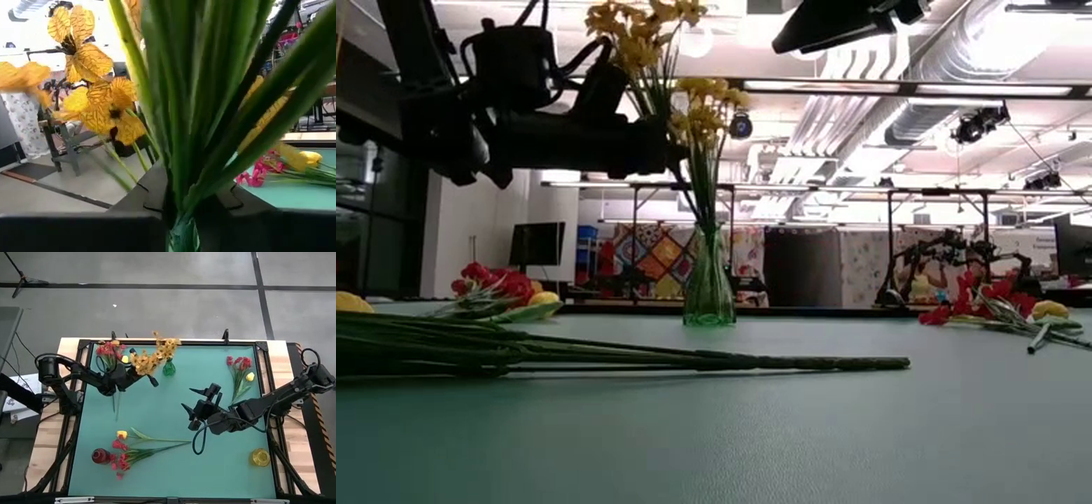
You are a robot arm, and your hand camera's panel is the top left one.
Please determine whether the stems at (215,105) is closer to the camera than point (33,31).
Yep.
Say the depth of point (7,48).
The distance between the lens and point (7,48) is 11.7 feet.
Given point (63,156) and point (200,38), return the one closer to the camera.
Between point (200,38) and point (63,156), the nearer to the camera turns out to be point (200,38).
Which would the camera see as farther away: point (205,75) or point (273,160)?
Of the two, point (205,75) and point (273,160), the farther is point (273,160).
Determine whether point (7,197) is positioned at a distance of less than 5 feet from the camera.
Nope.
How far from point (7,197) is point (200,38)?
Point (200,38) and point (7,197) are 12.4 feet apart.
